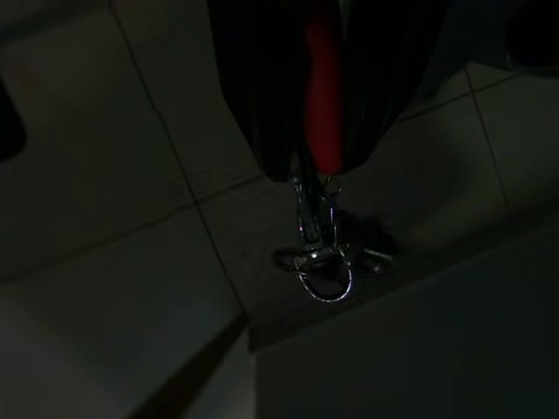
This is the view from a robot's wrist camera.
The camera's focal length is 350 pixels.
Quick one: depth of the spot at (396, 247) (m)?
Roughly 0.806 metres
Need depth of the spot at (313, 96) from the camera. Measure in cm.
Roughly 7.4 centimetres
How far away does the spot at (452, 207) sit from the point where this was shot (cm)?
Roughly 81.3 centimetres
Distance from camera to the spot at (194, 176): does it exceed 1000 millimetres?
No
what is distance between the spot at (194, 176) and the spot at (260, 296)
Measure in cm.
Roughly 29.2 centimetres
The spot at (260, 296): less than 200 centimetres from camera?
Yes
